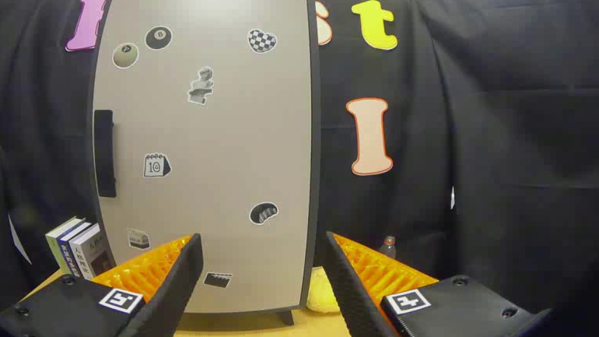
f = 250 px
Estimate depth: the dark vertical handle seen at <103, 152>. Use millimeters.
309 mm, roughly.
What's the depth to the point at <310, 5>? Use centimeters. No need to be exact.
About 37 cm from the camera.
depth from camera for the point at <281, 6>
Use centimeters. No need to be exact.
Estimated at 36 cm.
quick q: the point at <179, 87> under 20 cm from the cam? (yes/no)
no
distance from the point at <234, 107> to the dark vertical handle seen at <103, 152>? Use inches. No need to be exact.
They're about 9 in apart.
